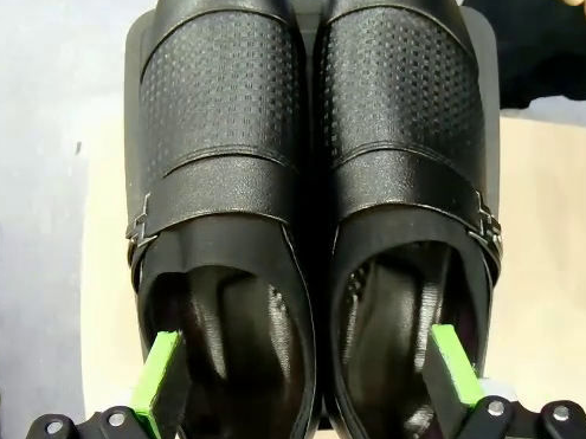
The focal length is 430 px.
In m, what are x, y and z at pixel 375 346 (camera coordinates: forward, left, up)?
(0.147, -0.029, -0.045)

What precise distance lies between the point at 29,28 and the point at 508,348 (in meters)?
1.777

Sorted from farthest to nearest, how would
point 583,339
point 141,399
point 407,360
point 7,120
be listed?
1. point 7,120
2. point 583,339
3. point 407,360
4. point 141,399

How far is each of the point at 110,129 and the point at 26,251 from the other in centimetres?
114.1

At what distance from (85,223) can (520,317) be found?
367 mm

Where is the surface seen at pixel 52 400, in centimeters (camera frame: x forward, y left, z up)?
(115.3, 78.2, -58.2)

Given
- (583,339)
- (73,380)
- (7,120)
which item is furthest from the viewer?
(7,120)

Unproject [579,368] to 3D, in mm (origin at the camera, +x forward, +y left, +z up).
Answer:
(303, -251, -132)

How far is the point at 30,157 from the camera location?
1.252m

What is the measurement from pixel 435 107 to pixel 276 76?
2.55 inches

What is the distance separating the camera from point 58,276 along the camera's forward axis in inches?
47.31

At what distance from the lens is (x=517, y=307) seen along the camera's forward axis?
0.312m

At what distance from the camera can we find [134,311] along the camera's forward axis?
320 millimetres

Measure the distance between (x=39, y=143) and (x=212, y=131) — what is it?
4.560 feet

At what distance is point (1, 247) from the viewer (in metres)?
1.214

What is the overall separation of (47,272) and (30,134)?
479 millimetres

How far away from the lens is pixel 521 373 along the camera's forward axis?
30.4 centimetres

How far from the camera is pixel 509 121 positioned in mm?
335

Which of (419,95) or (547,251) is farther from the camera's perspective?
(547,251)

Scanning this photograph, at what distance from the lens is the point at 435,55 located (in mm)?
159

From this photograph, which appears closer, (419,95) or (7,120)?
(419,95)

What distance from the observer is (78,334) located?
3.872 feet

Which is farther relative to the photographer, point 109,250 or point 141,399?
point 109,250
